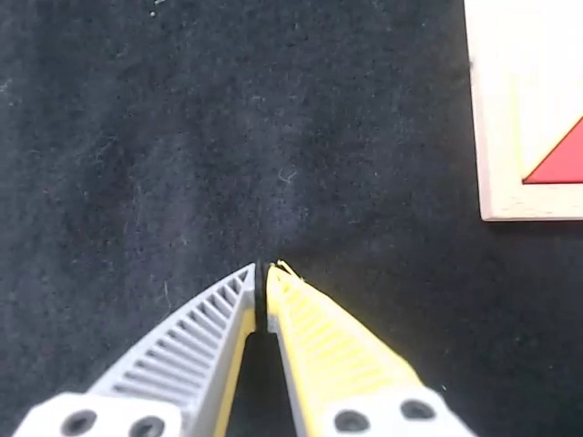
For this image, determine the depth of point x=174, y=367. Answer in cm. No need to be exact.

9

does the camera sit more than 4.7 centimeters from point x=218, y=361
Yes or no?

yes

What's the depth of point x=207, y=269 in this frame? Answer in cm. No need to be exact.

13

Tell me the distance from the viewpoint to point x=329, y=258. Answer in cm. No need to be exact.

13

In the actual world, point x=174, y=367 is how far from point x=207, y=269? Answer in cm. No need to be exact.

5

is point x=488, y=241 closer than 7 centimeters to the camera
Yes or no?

no

